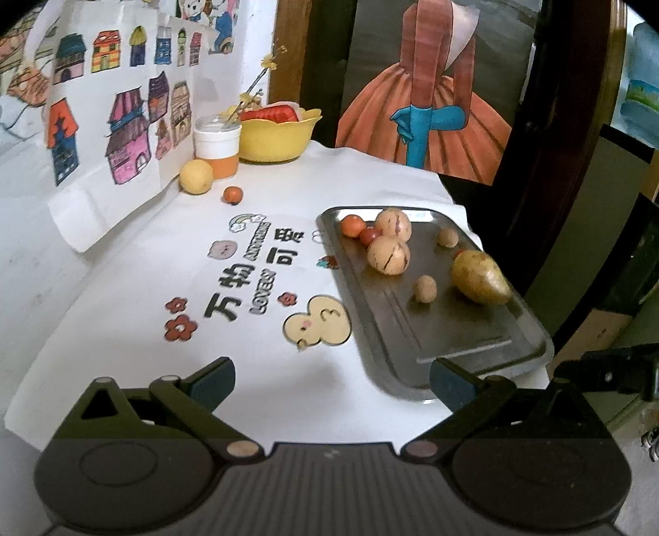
[request] Estimate the camera's range to the spot at 583,239. Answer in a sentence.
[reply] Along the camera's viewing axis, the spot at 583,239 is 648 millimetres out.
[request] Compared with the spot at 99,103, is the spot at 444,117 closer to the camera? Answer yes or no.
[reply] no
[request] Please report the distance between the lens and the spot at 90,333. Answer in a sentence.
[reply] The distance from the camera to the spot at 90,333 comes out to 215 millimetres.
[request] What's the depth to the spot at 357,344? Answer in a sentence.
[reply] The range from the camera to the spot at 357,344 is 262 millimetres.
[request] what depth is the spot at 152,123 at
Answer in a sentence.
[reply] The z-distance from the camera to the spot at 152,123 is 301 millimetres.
